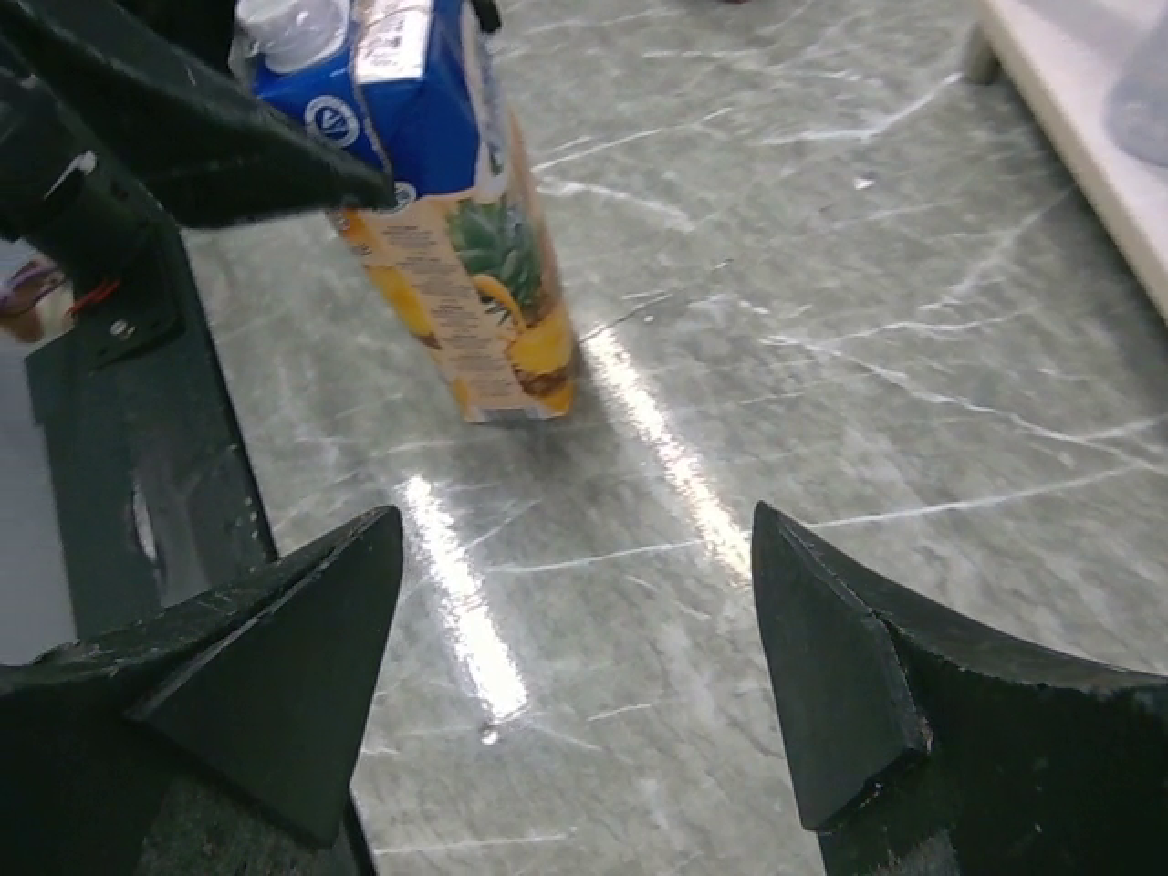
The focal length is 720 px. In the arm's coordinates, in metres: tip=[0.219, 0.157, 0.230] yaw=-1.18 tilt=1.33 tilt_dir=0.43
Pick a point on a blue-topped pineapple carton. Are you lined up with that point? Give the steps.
Blue-topped pineapple carton: at (466, 274)
Where the gripper would land, going straight down: (671, 668)
Offset right in the picture ~ -0.065 m
Offset up in the picture ~ 0.135 m
Picture right, in the arm's axes = (cos(yaw), sin(yaw)) = (cos(-1.18), sin(-1.18)) = (0.381, -0.925)
Picture up, in the arm's axes = (-sin(yaw), cos(yaw)) = (0.925, 0.381)
Move = offset right * picture right + offset up * picture up = -0.065 * (0.381, -0.925) + 0.135 * (0.925, 0.381) = (0.100, 0.112) m
Target = tip + move = (0.219, 0.157) + (0.100, 0.112) = (0.319, 0.269) m
Length of the move = sqrt(0.100**2 + 0.112**2) = 0.150 m
Lined up (within 0.02 m)? 0.150 >= 0.02, so no
